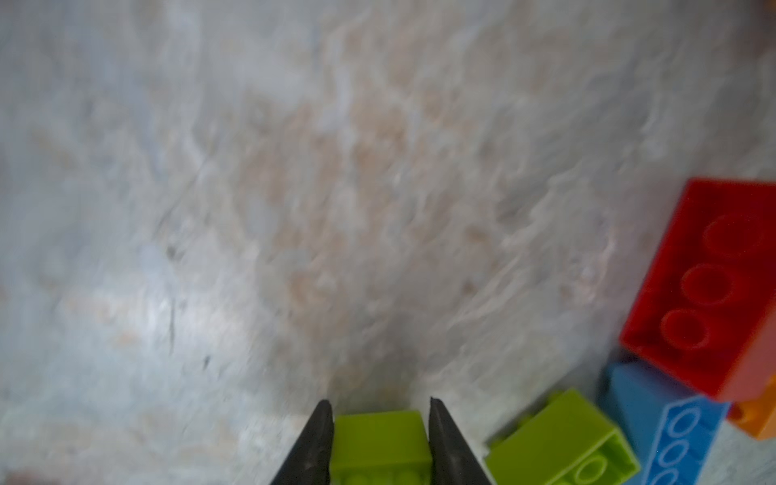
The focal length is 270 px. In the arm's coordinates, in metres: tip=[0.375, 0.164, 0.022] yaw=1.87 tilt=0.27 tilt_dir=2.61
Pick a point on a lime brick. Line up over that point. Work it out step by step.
Lime brick: at (380, 441)
Where the gripper would land: (377, 411)
Error right in the picture ≈ -0.001 m
Error up in the picture ≈ 0.003 m
Picture right, in the arm's axes = (cos(yaw), sin(yaw)) = (cos(1.87), sin(1.87)) = (-0.295, 0.956)
Picture up, in the arm's axes = (-sin(yaw), cos(yaw)) = (-0.956, -0.295)
Move = error right * picture right + error up * picture up = -0.001 * (-0.295, 0.956) + 0.003 * (-0.956, -0.295) = (-0.003, -0.002) m
Goal = tip + move = (0.375, 0.164) + (-0.003, -0.002) = (0.372, 0.162) m
Distance to move = sqrt((-0.003)^2 + (-0.002)^2) = 0.004 m
Already lined up (within 0.02 m)? 0.004 < 0.02, so yes
